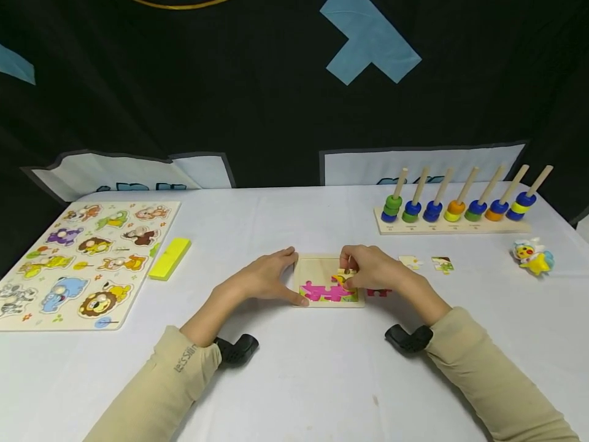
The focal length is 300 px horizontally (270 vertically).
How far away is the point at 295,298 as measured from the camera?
440mm

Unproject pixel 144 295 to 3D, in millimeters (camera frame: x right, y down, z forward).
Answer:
(-228, 127, 472)

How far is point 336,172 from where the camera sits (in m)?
0.64

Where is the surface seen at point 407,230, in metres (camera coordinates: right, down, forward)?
(0.214, 0.020, 0.552)

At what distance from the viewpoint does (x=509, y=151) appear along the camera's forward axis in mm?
592

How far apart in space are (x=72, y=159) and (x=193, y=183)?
220 mm

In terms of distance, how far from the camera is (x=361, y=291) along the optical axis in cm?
45.6

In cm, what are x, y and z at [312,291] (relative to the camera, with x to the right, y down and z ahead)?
(2.8, 12.2, 46.3)

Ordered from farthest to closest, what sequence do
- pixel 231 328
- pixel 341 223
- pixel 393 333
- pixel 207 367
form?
pixel 341 223 > pixel 231 328 > pixel 393 333 > pixel 207 367

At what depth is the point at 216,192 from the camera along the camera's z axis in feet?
2.20

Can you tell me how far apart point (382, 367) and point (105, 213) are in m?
0.58

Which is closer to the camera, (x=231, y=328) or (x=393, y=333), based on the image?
(x=393, y=333)

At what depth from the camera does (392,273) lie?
1.224ft

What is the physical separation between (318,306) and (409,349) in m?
0.14

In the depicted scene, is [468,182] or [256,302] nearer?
[256,302]

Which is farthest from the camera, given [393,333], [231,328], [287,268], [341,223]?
[341,223]

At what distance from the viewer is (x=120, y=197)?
659 millimetres

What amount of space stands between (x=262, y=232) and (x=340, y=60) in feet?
1.13

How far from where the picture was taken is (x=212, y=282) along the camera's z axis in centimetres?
48.6

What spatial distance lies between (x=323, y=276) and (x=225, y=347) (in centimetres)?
19.1

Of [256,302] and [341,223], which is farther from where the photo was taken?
[341,223]

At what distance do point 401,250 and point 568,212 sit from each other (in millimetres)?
366

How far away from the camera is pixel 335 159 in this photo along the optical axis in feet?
2.01
